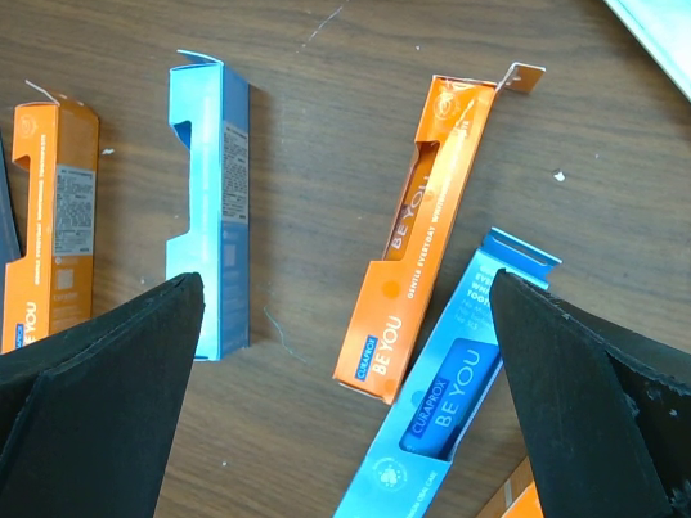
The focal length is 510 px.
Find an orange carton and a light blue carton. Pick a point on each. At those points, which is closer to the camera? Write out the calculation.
Orange carton: at (423, 234), depth ≈ 24.0 cm
Light blue carton: at (211, 208), depth ≈ 26.7 cm
Compare the depths: 24.0 < 26.7
Closer: orange carton
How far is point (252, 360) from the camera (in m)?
0.297
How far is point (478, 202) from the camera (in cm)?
27.1
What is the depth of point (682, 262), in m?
0.246
